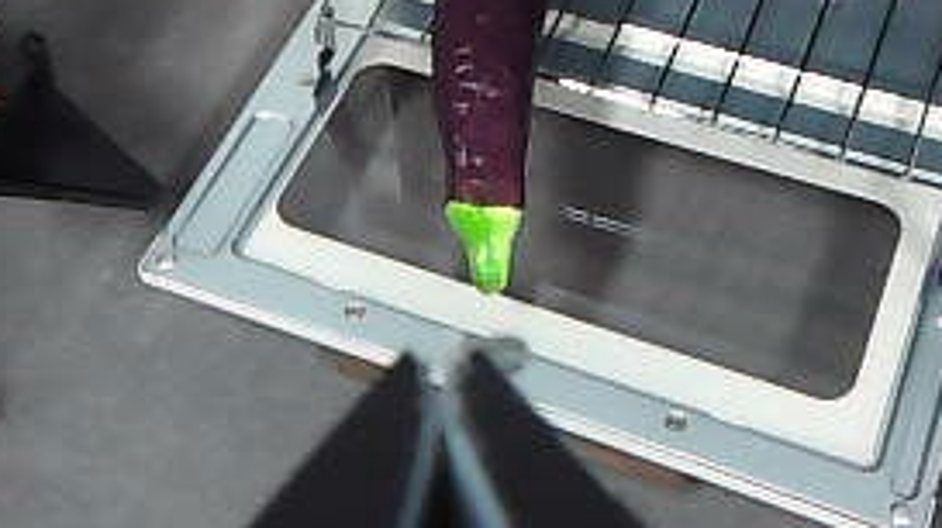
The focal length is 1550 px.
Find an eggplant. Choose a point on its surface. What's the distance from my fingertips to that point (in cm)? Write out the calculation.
Where the fingertips would meet: at (447, 388), depth ≈ 13.4 cm
Eggplant: at (491, 53), depth ≈ 55.7 cm
Ahead = object depth - fingertip depth = 55.7 - 13.4 = 42.3 cm
Right of the fingertips ≈ 1.6 cm
Down from the fingertips ≈ -3.9 cm
Distance = √(ahead² + right² + down²) = √(42.3² + 1.6² + (-3.9)²) = 42.5 cm
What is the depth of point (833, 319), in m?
0.589
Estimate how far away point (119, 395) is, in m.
0.591
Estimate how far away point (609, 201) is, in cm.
62.9
